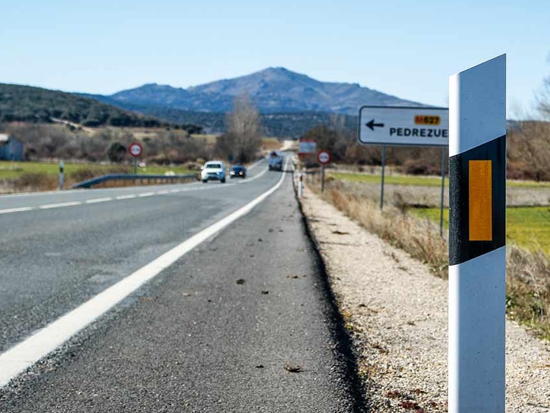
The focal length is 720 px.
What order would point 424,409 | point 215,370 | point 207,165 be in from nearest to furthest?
point 424,409, point 215,370, point 207,165

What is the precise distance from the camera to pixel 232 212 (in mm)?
19004

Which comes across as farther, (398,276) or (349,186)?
(349,186)

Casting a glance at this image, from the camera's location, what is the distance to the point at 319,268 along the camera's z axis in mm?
8486

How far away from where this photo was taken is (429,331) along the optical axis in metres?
5.31

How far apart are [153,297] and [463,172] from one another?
456cm

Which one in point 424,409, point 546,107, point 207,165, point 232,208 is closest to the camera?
point 424,409

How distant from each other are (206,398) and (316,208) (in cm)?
2111

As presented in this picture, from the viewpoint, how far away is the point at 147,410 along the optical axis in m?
3.44

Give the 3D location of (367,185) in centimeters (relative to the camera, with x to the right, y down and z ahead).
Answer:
(633, -140, 4928)

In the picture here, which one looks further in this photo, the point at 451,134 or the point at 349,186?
the point at 349,186

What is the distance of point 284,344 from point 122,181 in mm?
38947

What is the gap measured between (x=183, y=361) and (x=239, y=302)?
191 centimetres

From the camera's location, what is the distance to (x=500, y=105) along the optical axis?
216 centimetres

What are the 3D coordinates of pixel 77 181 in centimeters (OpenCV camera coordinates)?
(-998, -128, 3718)

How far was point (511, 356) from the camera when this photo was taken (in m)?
4.60

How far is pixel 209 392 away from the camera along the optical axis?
3709mm

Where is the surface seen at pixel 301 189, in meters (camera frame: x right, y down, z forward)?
(1.24, -0.77, 33.57)

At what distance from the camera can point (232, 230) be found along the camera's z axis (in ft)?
44.3

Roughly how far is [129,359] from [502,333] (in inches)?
104

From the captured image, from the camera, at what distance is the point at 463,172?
2197 mm

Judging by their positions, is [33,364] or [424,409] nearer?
[424,409]

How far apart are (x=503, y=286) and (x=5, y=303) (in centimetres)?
482
